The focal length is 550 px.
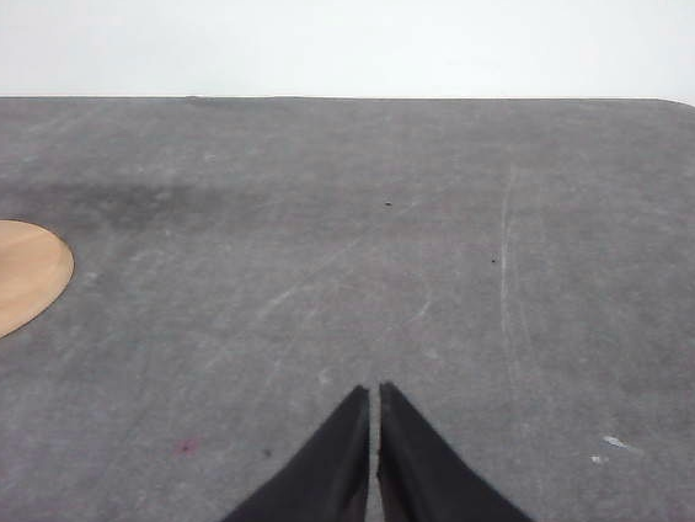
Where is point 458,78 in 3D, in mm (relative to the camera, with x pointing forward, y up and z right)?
(677, 222, 135)

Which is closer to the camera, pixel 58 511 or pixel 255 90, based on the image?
pixel 58 511

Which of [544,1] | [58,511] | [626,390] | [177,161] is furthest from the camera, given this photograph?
[544,1]

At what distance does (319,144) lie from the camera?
0.57 m

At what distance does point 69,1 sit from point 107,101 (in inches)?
4.45

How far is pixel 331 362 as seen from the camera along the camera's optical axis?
0.972 ft

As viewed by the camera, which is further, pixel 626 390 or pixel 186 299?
pixel 186 299

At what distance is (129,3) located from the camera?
655 millimetres

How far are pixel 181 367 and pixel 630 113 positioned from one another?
23.01 inches

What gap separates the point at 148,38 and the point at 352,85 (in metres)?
0.24

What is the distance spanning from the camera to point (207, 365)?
0.976ft

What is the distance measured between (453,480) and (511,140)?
535 millimetres

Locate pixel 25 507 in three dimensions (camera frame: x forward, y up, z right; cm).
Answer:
(22.9, -10.0, -13.0)

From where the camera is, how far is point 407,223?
0.43m

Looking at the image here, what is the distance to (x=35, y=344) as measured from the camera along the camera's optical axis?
0.32m

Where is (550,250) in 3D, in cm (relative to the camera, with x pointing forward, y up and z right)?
(38.8, 0.7, 14.4)

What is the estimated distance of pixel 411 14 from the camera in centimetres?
64.4

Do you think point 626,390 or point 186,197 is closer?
point 626,390

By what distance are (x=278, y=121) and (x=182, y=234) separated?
256 millimetres

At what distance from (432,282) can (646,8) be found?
49.3cm

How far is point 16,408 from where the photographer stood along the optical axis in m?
0.28

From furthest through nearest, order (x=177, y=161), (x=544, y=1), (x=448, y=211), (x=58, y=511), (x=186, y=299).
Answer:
(x=544, y=1) > (x=177, y=161) > (x=448, y=211) > (x=186, y=299) > (x=58, y=511)

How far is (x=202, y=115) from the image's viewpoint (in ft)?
2.12
